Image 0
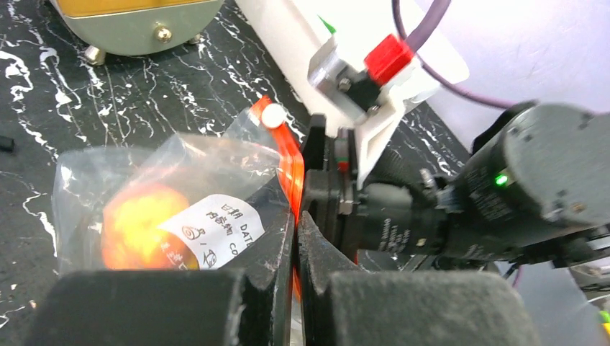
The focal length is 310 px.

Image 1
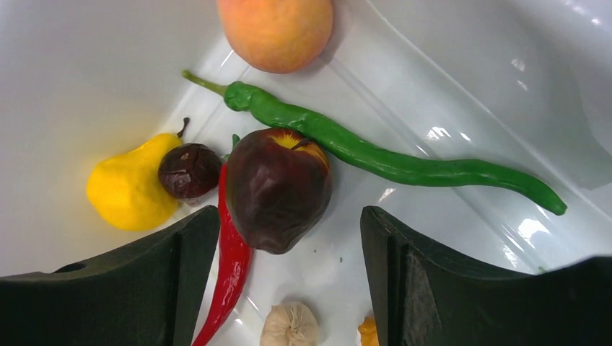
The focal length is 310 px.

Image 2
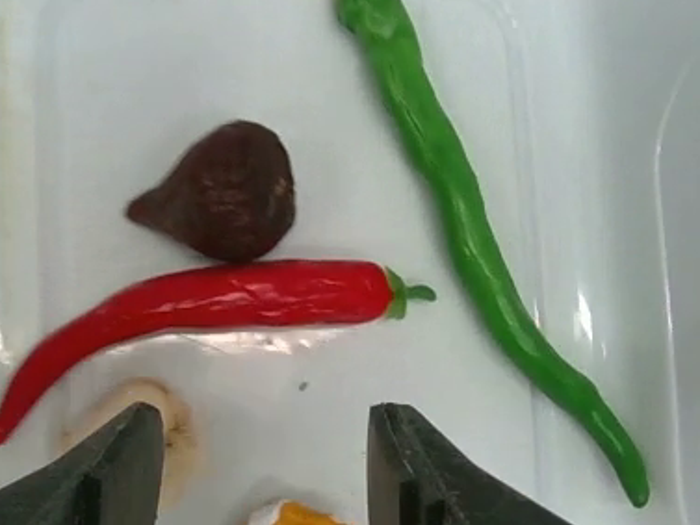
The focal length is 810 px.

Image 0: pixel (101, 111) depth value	39.6 cm.
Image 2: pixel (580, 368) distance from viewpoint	33.9 cm.
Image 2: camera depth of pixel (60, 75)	31.1 cm.
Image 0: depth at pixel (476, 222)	17.5 cm.
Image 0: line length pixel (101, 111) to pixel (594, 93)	83.1 cm.
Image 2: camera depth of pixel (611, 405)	33.4 cm.
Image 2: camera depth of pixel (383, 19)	32.3 cm.
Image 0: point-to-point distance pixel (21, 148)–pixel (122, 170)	10.1 cm.
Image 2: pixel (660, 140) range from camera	32.3 cm.
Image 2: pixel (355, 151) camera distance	33.4 cm.
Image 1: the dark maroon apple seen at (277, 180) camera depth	18.6 cm.
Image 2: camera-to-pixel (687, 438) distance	31.4 cm.
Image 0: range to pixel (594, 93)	57.6 cm.
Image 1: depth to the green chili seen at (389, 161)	20.4 cm.
